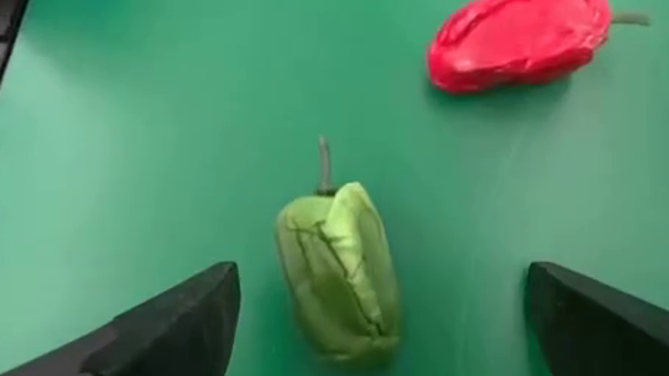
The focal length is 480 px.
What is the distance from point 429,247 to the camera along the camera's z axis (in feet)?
0.395

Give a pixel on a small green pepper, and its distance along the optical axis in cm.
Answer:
(340, 272), 9.7 cm

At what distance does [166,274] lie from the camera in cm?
13.3

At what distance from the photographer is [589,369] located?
0.087 metres

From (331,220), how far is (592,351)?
0.182ft

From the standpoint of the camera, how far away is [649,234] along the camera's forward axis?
0.110 m

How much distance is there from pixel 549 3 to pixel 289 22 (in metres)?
0.073

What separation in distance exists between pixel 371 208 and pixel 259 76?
0.059m

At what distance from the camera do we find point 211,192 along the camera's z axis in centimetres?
13.7

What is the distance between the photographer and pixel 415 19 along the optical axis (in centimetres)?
13.7

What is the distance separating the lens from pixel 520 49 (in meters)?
0.108

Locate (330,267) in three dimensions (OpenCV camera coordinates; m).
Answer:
(-0.001, 0.016, 0.098)

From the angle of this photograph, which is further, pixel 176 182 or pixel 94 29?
pixel 94 29

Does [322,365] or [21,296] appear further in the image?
[21,296]

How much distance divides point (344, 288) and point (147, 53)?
0.344ft

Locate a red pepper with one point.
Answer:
(521, 29)

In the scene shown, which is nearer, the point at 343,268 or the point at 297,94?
the point at 343,268

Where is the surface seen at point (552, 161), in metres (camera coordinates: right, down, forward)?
(0.055, -0.007, 0.119)

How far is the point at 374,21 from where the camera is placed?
13.9 cm
